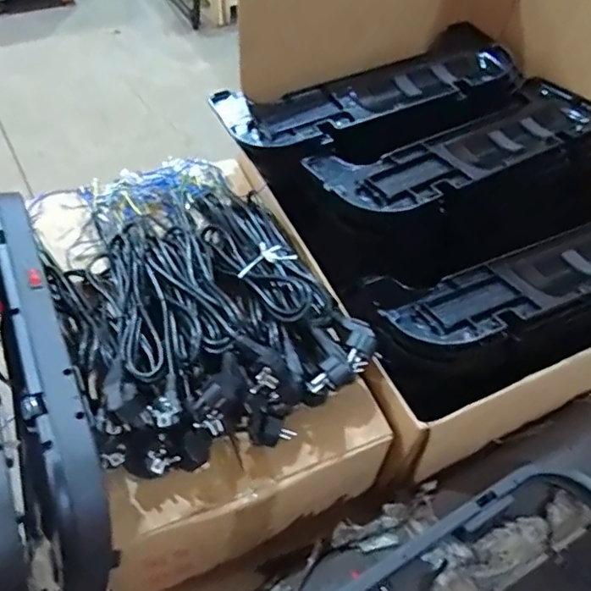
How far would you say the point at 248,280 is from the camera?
70.0 cm

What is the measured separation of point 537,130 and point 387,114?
24.2 centimetres

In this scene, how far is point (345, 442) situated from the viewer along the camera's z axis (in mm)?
626

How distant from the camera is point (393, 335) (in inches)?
27.81

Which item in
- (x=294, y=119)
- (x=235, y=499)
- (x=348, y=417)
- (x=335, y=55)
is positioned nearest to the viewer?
(x=235, y=499)

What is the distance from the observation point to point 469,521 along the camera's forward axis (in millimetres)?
615

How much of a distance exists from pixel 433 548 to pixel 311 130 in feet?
1.826

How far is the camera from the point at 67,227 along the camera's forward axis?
82.3 cm

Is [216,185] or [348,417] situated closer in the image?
[348,417]

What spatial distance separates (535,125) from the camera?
2.842 ft

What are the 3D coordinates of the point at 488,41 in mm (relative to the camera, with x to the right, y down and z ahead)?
(325, -426, 942)

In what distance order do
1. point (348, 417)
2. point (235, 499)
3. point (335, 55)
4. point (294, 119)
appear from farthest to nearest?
point (335, 55)
point (294, 119)
point (348, 417)
point (235, 499)

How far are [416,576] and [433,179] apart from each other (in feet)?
1.592

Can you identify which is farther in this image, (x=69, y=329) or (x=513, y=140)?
(x=513, y=140)

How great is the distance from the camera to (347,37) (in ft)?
2.956

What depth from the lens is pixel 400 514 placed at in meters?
0.640

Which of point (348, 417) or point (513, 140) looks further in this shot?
point (513, 140)

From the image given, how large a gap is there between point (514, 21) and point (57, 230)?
2.695 ft

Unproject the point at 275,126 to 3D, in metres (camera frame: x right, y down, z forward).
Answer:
(-0.029, -0.245, 0.813)

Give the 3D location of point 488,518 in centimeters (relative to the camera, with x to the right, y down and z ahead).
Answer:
(21.3, 24.7, 62.0)

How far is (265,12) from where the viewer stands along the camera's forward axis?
2.665ft

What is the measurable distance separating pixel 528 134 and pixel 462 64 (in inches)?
6.29

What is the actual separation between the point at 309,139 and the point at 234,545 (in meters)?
0.540
